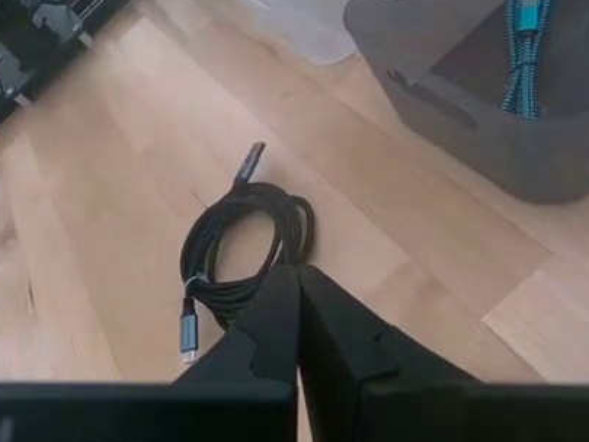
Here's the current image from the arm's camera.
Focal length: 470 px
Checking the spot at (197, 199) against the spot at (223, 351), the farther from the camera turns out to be the spot at (197, 199).
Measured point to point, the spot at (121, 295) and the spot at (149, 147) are 0.137 meters apart.
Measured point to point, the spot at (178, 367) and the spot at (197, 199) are 0.123 meters apart.
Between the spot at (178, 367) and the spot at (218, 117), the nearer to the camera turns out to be the spot at (178, 367).
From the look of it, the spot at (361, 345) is 0.072 meters from the camera.
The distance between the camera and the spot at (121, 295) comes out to 0.334 meters.
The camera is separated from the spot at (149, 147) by 0.401 meters.
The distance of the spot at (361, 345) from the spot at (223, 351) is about 0.021 meters.
